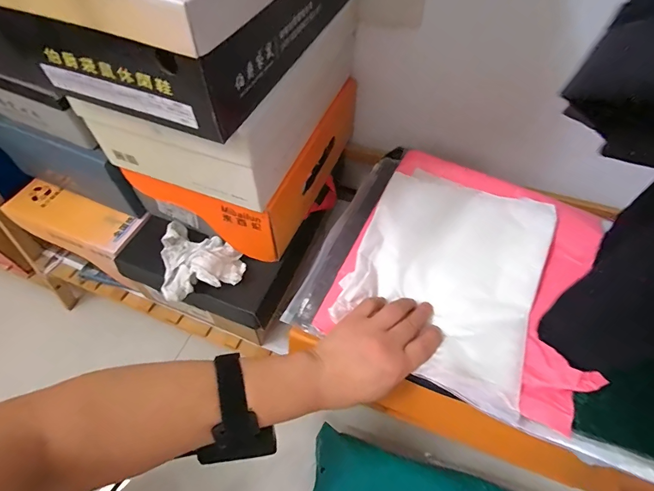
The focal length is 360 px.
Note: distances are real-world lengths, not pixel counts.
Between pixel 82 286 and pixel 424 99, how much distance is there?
62.1 centimetres

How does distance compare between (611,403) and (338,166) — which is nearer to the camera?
(611,403)

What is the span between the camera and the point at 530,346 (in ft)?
1.220

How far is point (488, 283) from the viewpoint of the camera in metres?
0.418

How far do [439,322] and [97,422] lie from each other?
1.063 ft

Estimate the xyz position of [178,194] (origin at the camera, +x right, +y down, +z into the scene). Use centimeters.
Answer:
(-17.9, -6.2, 43.9)

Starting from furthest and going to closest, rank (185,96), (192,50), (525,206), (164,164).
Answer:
(525,206)
(164,164)
(185,96)
(192,50)

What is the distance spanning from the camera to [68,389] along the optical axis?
10.04 inches

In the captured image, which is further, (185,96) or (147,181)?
(147,181)

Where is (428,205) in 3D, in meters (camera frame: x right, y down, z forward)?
(0.127, -0.051, 0.455)

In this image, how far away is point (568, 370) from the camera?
1.142 feet

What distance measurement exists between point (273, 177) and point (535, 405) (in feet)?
1.112

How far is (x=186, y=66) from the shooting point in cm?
24.5

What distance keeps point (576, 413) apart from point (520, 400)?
0.052 meters

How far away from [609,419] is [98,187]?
2.389ft

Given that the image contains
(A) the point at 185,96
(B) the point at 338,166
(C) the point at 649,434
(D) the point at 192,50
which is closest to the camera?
(D) the point at 192,50

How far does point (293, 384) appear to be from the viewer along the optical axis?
0.322 meters

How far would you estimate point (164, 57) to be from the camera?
0.245m

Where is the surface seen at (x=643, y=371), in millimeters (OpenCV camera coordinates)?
(289, 115, 331)

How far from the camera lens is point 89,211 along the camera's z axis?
0.528 m

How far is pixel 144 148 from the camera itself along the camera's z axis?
1.263 feet

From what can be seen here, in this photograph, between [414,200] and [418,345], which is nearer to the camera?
[418,345]

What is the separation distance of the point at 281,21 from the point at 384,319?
295 millimetres
